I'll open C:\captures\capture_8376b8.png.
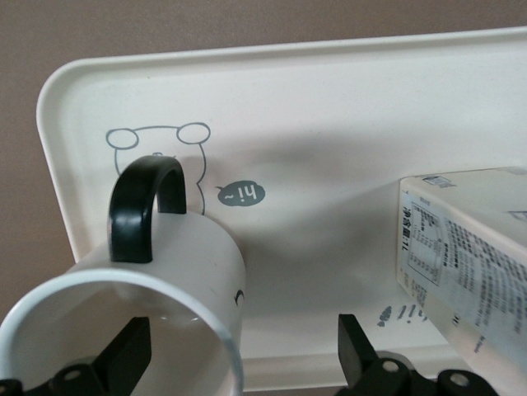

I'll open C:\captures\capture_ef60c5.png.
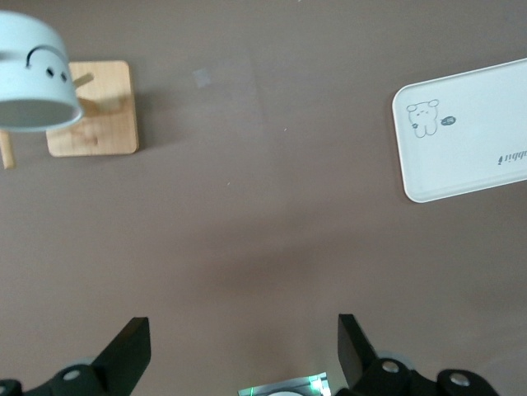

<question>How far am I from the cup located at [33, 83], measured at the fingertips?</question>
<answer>30 cm.</answer>
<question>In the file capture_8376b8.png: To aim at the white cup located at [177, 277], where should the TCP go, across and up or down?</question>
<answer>2 cm to the left, 4 cm up.</answer>
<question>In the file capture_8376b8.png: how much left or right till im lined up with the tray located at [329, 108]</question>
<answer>5 cm to the right.</answer>
